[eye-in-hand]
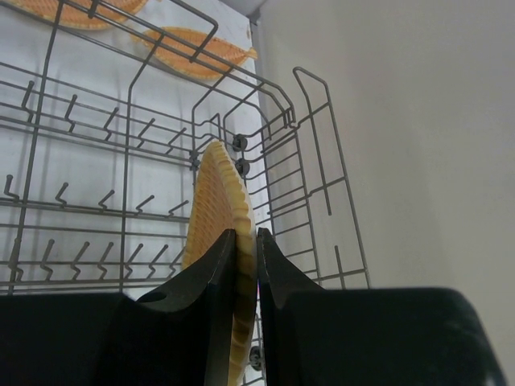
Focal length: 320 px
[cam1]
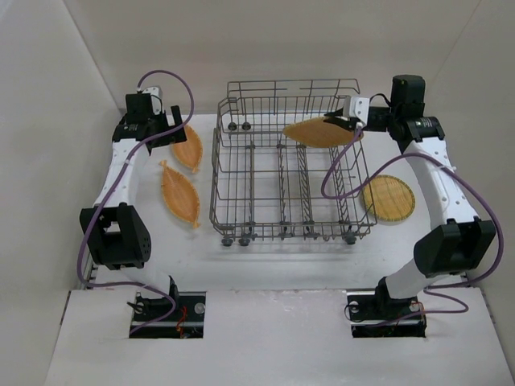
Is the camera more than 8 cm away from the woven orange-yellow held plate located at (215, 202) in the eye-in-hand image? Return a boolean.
true
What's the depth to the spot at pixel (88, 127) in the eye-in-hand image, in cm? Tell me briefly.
45.1 cm from the camera.
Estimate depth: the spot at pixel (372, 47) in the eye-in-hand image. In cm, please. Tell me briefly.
Estimated at 55.3 cm.
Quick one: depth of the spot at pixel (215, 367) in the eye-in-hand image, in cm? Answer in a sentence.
The spot at pixel (215, 367) in the eye-in-hand image sits about 8.0 cm away.
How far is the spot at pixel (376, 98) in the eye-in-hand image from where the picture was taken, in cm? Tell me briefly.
53.2 cm, roughly.
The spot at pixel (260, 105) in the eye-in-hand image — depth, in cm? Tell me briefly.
About 73.7 cm.
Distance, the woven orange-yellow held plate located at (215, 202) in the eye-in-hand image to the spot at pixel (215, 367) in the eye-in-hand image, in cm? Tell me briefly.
Estimated: 11.3 cm.
